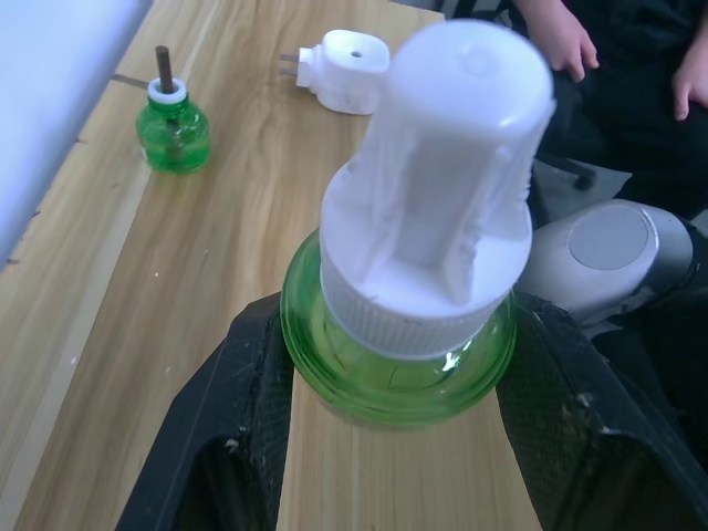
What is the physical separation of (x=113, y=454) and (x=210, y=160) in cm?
17.7

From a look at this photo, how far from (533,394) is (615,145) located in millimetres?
1033

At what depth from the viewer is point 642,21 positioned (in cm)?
84.7

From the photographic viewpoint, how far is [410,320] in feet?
0.190

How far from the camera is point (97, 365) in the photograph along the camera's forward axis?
8.29 inches

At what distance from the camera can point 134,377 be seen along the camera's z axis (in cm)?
21.1

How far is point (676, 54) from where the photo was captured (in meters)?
0.846

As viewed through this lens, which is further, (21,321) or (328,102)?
(328,102)

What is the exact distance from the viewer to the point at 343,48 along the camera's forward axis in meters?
0.293

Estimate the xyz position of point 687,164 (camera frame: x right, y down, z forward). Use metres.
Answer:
(0.683, -0.202, 0.878)

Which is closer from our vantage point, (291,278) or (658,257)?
(291,278)

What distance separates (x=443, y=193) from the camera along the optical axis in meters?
0.053

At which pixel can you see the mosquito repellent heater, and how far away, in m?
(343, 69), 0.290 m

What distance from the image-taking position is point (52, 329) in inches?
8.41

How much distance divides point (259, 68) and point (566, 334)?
334 mm

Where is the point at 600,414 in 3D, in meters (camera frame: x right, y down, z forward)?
(0.033, 0.020, 0.058)

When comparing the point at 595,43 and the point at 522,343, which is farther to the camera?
the point at 595,43
